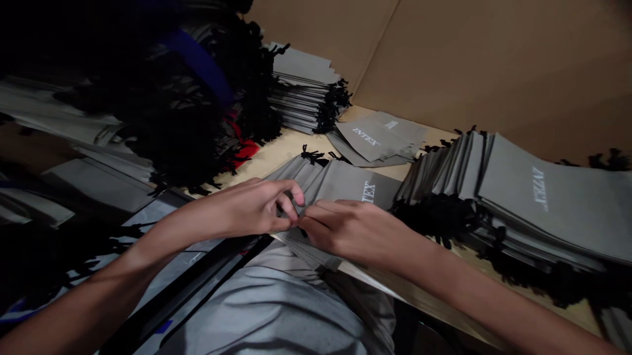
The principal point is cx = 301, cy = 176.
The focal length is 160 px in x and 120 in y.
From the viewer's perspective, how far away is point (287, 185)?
0.646ft

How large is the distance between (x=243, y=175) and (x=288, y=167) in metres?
0.09

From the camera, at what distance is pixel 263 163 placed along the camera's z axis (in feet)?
1.06

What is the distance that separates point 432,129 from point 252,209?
0.60 m

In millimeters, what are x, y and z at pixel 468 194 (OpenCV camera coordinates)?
(190, 28, 177)

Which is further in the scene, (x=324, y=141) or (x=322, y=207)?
(x=324, y=141)

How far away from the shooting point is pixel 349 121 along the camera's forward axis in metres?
0.46

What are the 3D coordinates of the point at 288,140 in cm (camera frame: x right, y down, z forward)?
(-3.3, -11.5, 38.2)

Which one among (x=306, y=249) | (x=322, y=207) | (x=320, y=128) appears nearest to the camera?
(x=322, y=207)

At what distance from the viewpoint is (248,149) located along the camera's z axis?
0.34 meters

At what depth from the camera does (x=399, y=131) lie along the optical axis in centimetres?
44.6

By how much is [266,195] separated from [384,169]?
0.28 metres

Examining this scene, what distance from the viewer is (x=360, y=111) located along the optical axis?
50.9cm

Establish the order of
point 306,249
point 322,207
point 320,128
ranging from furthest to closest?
point 320,128, point 306,249, point 322,207

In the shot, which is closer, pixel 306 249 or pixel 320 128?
pixel 306 249

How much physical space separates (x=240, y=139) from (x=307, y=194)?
0.611ft

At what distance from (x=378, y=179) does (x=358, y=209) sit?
17.5cm

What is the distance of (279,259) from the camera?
355 millimetres

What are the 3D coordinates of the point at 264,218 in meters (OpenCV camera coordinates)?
(-0.041, 0.062, 0.170)

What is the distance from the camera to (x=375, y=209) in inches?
6.69

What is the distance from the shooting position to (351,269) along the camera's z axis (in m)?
0.21

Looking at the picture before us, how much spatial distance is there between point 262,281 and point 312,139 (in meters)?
0.43
